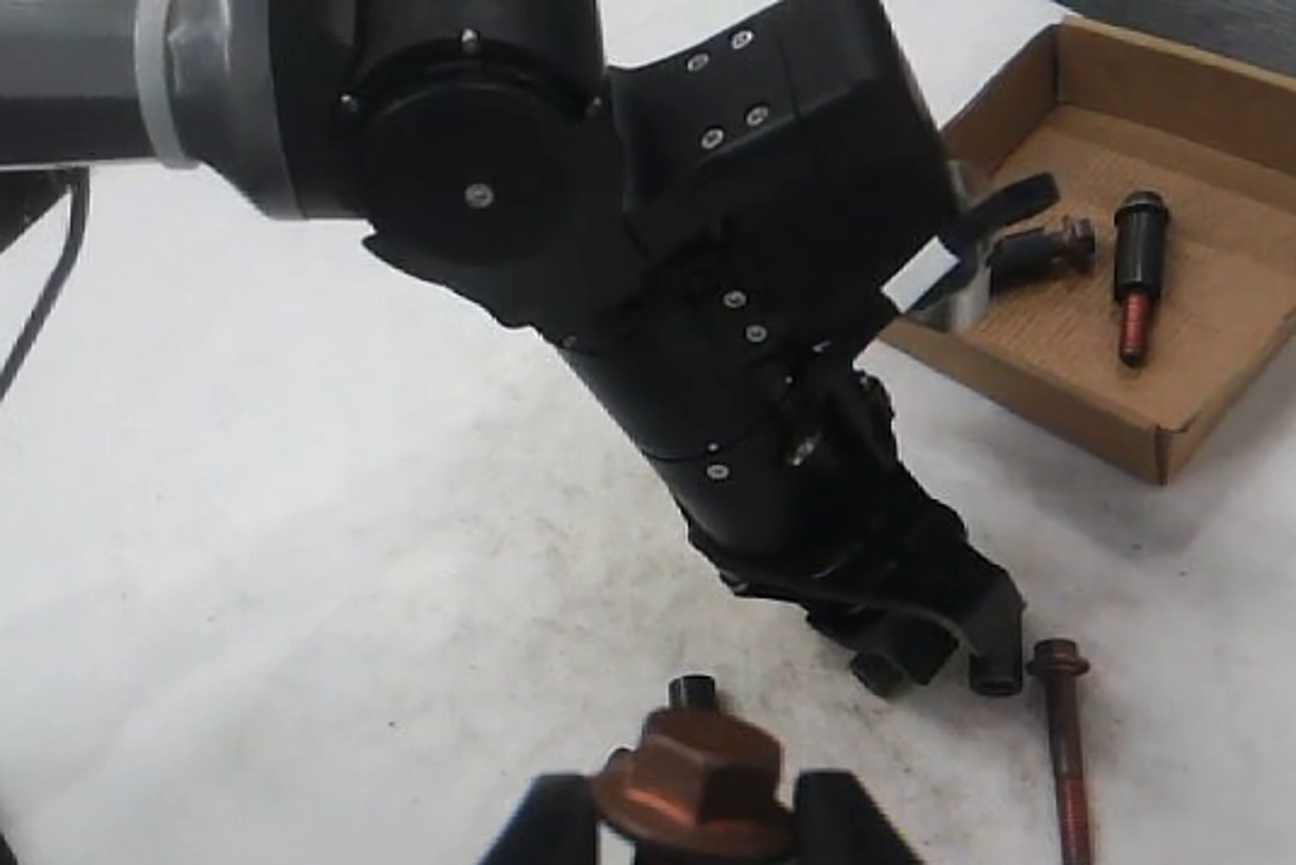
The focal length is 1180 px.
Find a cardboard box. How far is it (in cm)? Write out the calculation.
Pixel: (1280, 124)
Opposite edges: (1040, 424), (1228, 61)
Apparent size = sqrt((1228 - 1040)**2 + (424 - 61)**2) = 409 px
Real size ~ 16.2 cm
Depth = focal length * real size / apparent size = 1180 * 16.2 / 409 = 46.7 cm
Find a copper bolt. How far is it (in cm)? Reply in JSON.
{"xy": [691, 781], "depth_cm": 11.0}
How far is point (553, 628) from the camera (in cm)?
48.9
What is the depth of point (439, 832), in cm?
46.2
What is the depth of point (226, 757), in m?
0.513
